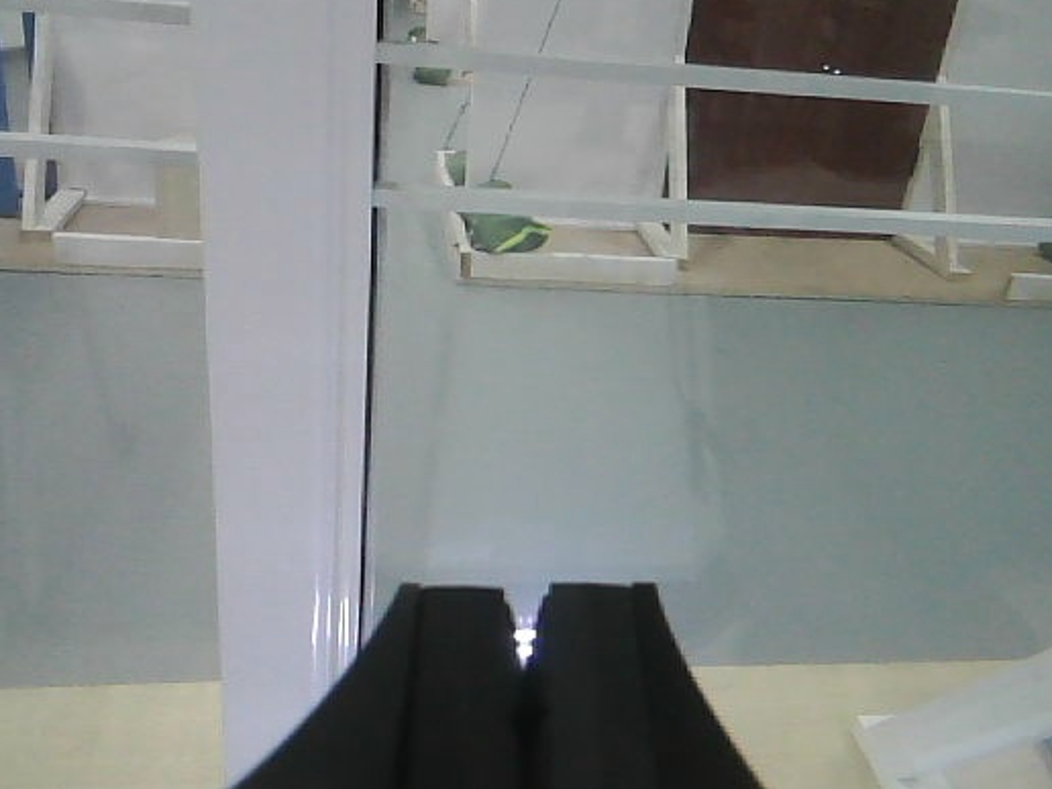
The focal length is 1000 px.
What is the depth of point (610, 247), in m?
0.528
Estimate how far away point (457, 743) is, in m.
0.085
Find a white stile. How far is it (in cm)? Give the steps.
Pixel: (288, 359)
Opposite edges: (208, 366), (365, 366)
Apparent size = 365 - 208 = 157 px
Real size ≈ 7.8 cm
Depth = focal length × real size / apparent size = 1000 × 7.8 / 157 = 49.7 cm
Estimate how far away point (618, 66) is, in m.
0.484
